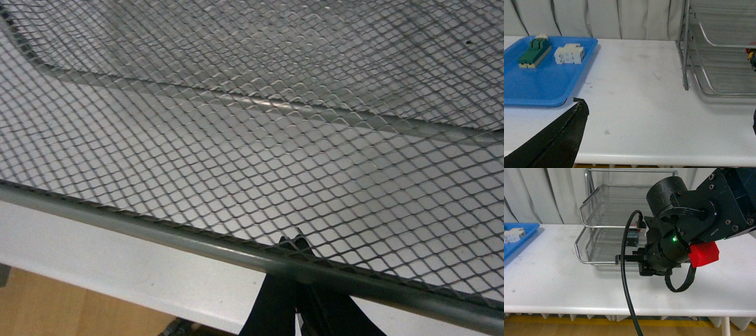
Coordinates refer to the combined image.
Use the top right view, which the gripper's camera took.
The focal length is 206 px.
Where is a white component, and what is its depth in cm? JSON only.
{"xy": [569, 53], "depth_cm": 61.1}
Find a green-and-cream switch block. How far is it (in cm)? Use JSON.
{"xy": [534, 50], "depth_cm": 64.0}
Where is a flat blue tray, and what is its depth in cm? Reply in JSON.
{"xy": [515, 83], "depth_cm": 53.6}
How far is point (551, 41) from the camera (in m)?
0.710
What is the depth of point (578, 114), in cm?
8.9
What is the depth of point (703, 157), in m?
0.363
